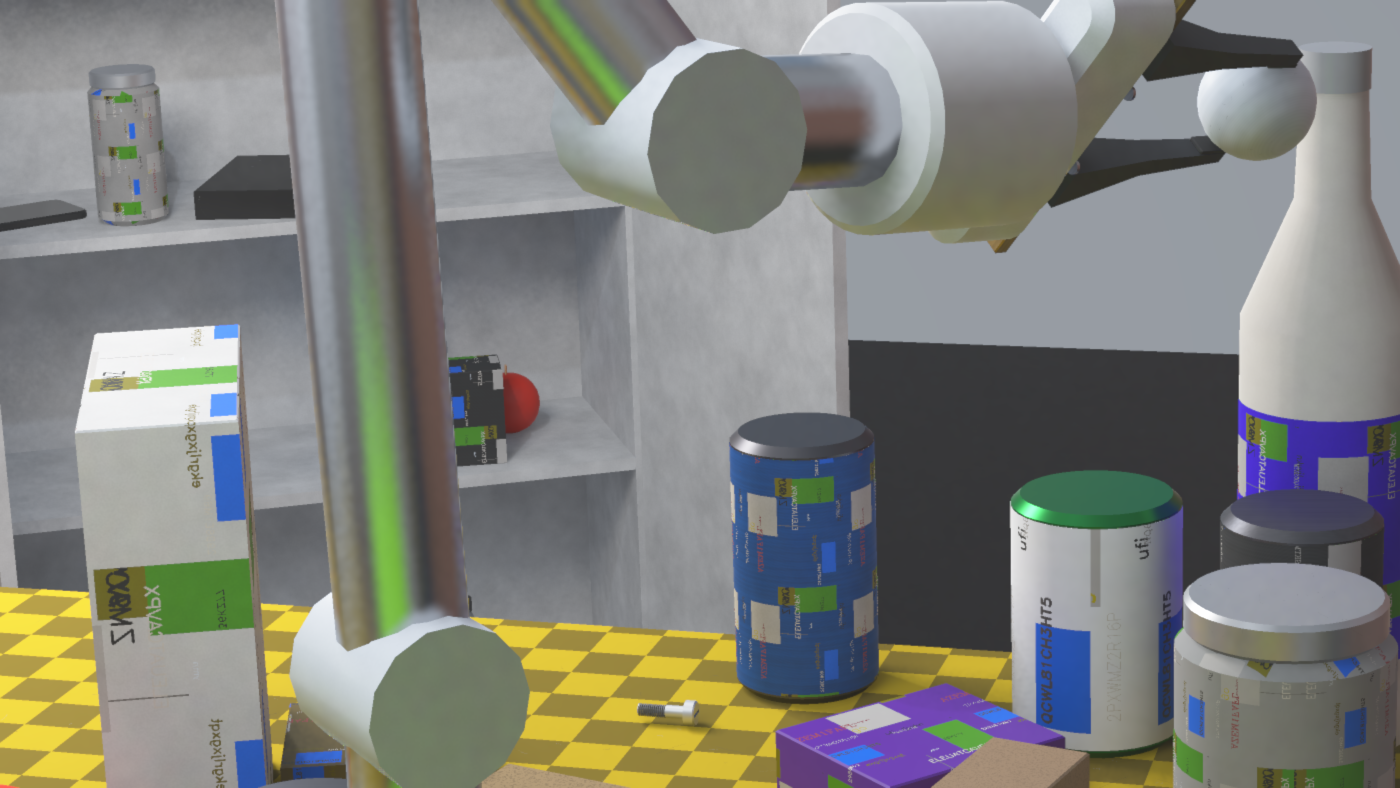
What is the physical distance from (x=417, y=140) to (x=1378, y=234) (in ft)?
1.84

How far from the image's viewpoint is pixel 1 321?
322.4 centimetres

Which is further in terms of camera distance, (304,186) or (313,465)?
(313,465)

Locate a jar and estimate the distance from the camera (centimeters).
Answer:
(1285, 680), 114.7 centimeters

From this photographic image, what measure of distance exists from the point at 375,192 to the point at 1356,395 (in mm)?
564

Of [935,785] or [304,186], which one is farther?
[935,785]

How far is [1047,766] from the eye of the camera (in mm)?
1239

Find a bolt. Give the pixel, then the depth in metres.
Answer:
[672,711], 1.407 metres

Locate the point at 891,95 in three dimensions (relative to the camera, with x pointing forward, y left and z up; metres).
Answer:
(0.926, -0.057, 0.088)

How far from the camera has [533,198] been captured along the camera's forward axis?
308.5 centimetres

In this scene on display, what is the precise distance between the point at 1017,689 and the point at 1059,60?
1.568 ft

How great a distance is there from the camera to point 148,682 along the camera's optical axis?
1205 mm

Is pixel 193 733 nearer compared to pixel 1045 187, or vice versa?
pixel 1045 187

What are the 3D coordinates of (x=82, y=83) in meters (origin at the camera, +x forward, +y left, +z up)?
(3.185, 0.627, 0.315)

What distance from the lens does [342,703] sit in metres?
0.92

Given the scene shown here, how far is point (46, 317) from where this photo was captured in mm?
3235

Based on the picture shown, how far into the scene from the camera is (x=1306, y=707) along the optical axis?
114.8 cm

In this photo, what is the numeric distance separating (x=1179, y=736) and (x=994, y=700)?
0.796ft

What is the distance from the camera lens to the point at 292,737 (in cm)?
132.9
